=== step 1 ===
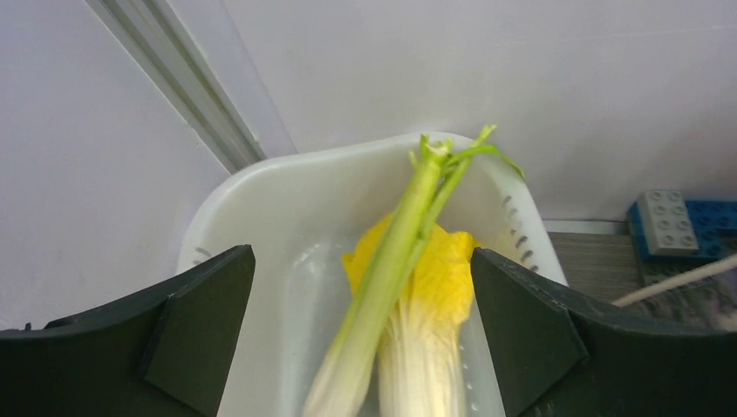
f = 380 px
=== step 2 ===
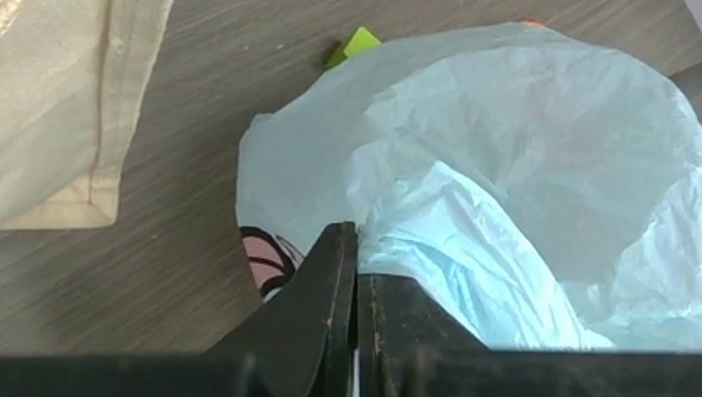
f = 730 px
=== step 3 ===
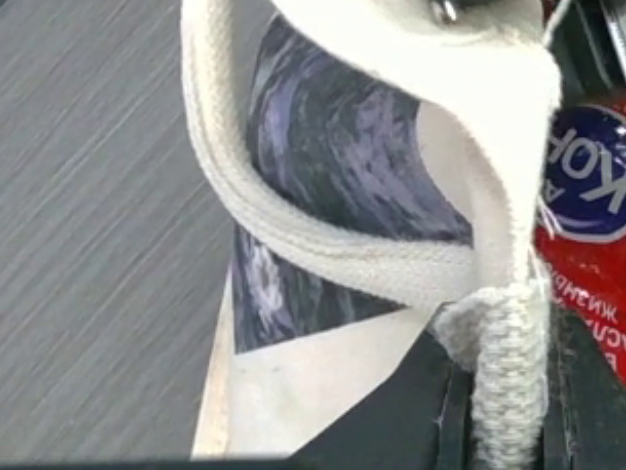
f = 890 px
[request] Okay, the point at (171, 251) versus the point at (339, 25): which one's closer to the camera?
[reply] the point at (339, 25)
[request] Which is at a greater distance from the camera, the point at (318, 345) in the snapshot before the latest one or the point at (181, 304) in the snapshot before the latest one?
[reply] the point at (181, 304) in the snapshot before the latest one
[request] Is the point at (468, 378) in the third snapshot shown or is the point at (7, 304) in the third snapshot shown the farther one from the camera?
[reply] the point at (7, 304) in the third snapshot shown
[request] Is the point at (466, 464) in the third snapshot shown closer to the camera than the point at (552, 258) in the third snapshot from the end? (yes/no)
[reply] yes
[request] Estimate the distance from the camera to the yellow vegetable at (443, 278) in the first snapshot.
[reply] 324 millimeters
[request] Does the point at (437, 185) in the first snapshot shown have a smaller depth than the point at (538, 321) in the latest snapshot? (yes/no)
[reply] no
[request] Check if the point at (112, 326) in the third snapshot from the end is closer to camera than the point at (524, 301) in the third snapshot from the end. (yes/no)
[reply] yes
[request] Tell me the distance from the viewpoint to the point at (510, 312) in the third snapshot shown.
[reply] 103 millimeters
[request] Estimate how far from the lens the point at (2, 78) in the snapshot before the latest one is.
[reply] 156 millimeters
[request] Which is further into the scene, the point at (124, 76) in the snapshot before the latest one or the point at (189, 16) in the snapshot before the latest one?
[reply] the point at (189, 16) in the snapshot before the latest one
